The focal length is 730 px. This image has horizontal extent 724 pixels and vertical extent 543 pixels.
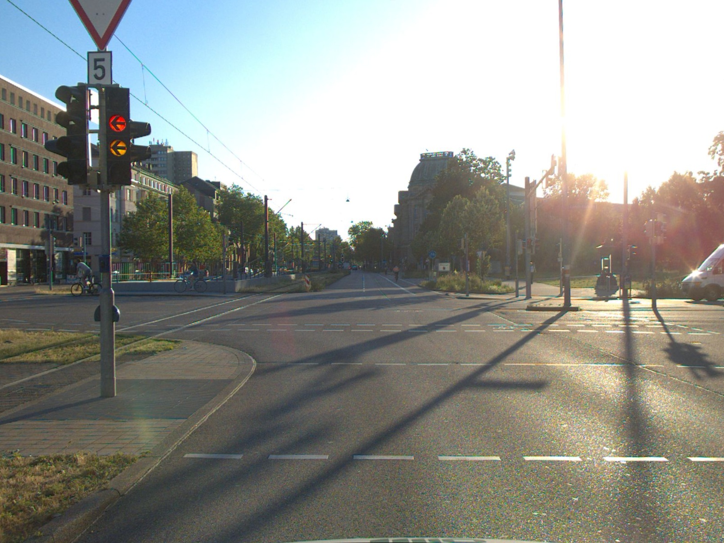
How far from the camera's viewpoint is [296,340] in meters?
15.7

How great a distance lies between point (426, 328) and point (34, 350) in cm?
908

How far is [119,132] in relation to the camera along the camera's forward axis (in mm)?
8476

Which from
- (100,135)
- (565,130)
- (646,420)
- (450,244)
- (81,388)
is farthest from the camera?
(450,244)

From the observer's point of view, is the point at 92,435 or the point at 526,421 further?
the point at 526,421

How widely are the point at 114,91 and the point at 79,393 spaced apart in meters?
3.50

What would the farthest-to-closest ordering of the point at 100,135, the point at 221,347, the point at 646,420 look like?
the point at 221,347
the point at 100,135
the point at 646,420

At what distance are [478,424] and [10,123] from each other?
3281 inches

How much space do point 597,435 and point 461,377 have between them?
3.67 meters

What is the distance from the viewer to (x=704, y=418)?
754 centimetres

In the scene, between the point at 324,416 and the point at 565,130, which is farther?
the point at 565,130

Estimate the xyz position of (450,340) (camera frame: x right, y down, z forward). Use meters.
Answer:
(1.90, 1.41, 15.76)

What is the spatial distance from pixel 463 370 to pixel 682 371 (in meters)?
3.34

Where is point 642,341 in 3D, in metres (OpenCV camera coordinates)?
(6.04, 1.43, 15.53)

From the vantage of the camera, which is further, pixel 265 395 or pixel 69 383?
pixel 69 383

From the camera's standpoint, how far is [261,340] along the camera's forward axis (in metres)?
15.5

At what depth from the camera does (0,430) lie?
7057 millimetres

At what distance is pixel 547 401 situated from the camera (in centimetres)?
844

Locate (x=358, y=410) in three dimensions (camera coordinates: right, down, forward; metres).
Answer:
(-0.04, 1.43, 7.91)

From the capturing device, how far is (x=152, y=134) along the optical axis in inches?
348

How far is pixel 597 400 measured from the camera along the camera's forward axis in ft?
28.1

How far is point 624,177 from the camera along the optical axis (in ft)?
145

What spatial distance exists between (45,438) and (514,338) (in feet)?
36.9
